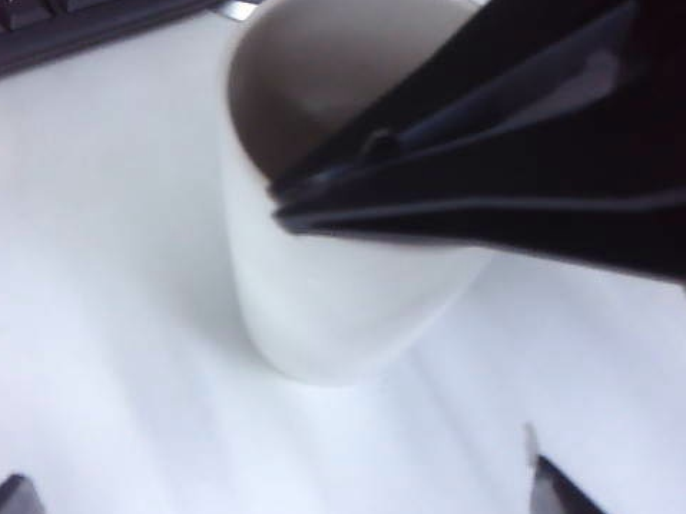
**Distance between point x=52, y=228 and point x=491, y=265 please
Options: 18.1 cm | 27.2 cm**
18.1 cm

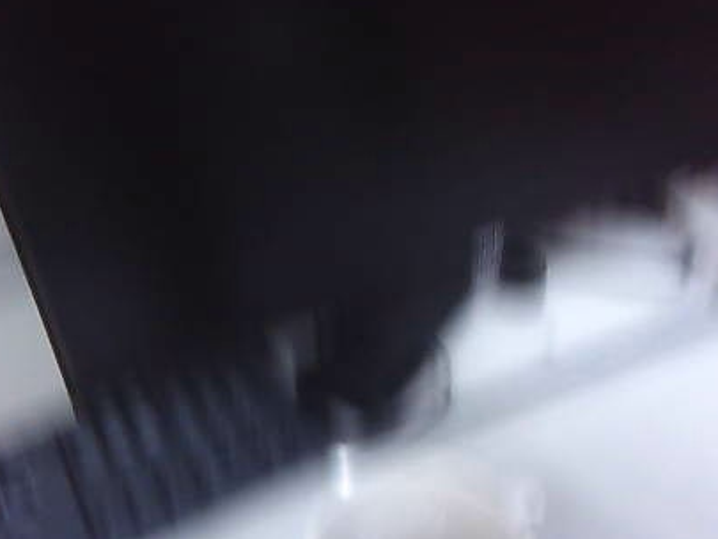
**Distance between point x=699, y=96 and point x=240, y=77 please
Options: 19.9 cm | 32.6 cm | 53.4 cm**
32.6 cm

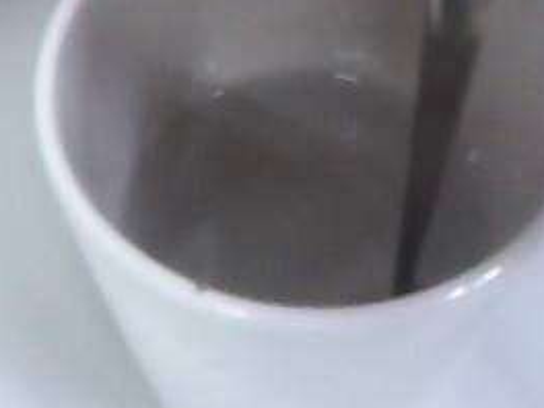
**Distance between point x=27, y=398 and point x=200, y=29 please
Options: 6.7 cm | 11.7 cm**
11.7 cm

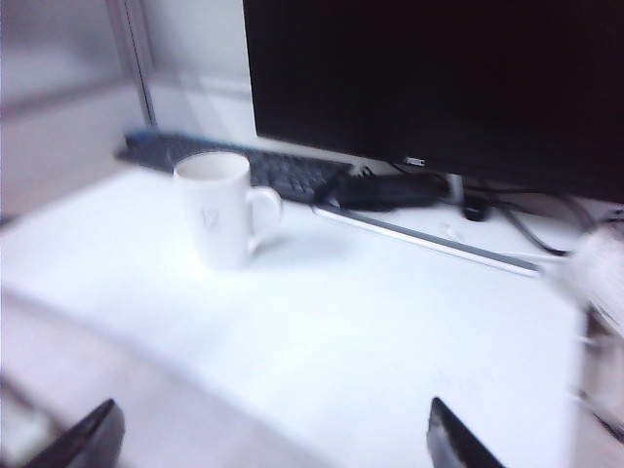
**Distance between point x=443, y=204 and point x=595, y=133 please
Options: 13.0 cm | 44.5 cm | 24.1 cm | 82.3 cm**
24.1 cm

